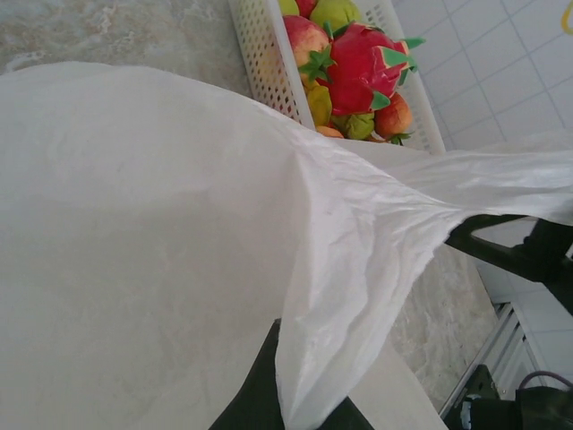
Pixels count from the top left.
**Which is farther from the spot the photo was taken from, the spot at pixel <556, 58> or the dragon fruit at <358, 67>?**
The spot at pixel <556, 58>.

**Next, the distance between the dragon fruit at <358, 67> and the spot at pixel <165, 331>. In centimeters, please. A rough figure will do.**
Approx. 31 cm.

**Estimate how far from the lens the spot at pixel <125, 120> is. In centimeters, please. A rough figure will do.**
Approx. 24 cm.

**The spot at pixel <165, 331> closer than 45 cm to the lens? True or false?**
True.

